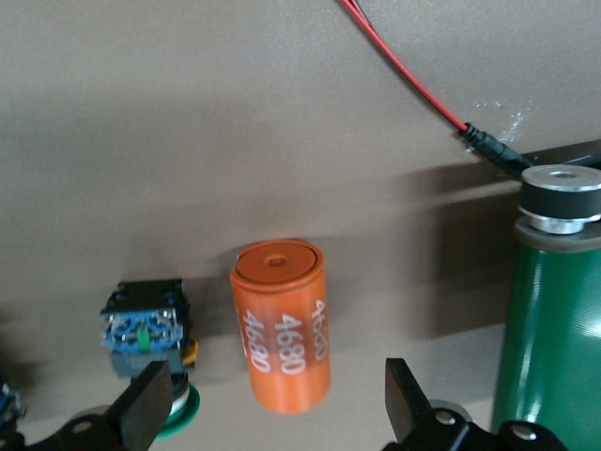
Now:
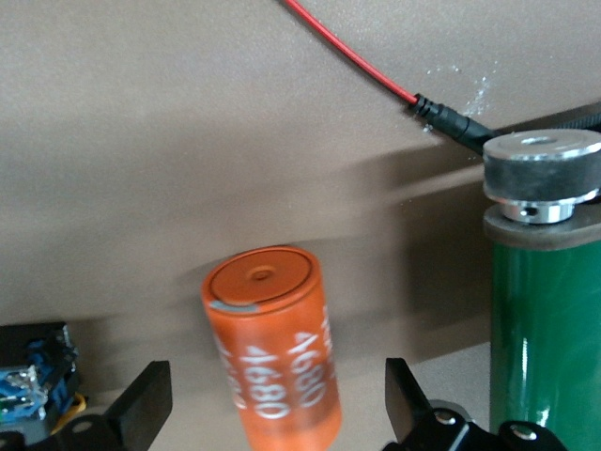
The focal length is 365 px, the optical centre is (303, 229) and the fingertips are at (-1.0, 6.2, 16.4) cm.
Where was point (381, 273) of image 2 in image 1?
[417, 261]
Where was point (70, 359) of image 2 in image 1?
[187, 308]
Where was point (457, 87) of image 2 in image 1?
[498, 119]
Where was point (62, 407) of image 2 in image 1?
[185, 344]
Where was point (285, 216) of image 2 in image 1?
[334, 212]
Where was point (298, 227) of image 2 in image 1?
[345, 221]
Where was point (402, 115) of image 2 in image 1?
[452, 137]
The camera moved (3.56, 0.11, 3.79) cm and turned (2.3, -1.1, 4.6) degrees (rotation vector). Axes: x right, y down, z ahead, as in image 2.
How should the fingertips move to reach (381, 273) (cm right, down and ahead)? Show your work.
Match in image 1: (417, 261)
Lens distortion: small
Corrected for the turn = (417, 261) rotated by (-2.3, 1.1, -4.6) degrees = (428, 266)
Parallax in x = 428 - 381 = 47 px
Pixels from centre = 428 - 303 = 125 px
Depth = (focal length * move right - pixels from centre * move ahead) / parallax = (365 * 3.56 - 125 * 3.79) / 47 = (1299.4 - 473.75) / 47 = 825.65 / 47 = 17.6 cm
Right of the camera = (x - centre x) * depth / focal length = (381 - 303) * 17.6 / 365 = 3.8 cm
Down from the camera = (y - centre y) * depth / focal length = (273 - 229) * 17.6 / 365 = 2.1 cm
From the fingertips = (right, down, depth) - fingertips = (3.8, 2.1, 17.6) - (-1.0, 6.2, 16.4) = (4.8, -4.1, 1.2) cm
If I closed now, would that point be between the fingertips? no
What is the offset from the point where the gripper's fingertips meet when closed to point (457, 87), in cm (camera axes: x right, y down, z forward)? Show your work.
Match in image 1: (498, 119)
Lens distortion: small
Corrected for the turn = (498, 119) rotated by (-2.3, 1.1, -4.6) degrees = (496, 118)
Parallax in x = 496 - 457 = 39 px
Pixels from centre = 496 - 303 = 193 px
Depth = (focal length * move right - pixels from centre * move ahead) / parallax = (365 * 3.56 - 193 * 3.79) / 39 = (1299.4 - 731.47) / 39 = 567.93 / 39 = 14.6 cm
Right of the camera = (x - centre x) * depth / focal length = (457 - 303) * 14.6 / 365 = 6.2 cm
Down from the camera = (y - centre y) * depth / focal length = (87 - 229) * 14.6 / 365 = -5.7 cm
From the fingertips = (right, down, depth) - fingertips = (6.2, -5.7, 14.6) - (-1.0, 6.2, 16.4) = (7.2, -11.9, -1.8) cm
If I closed now, would that point be between the fingertips? no
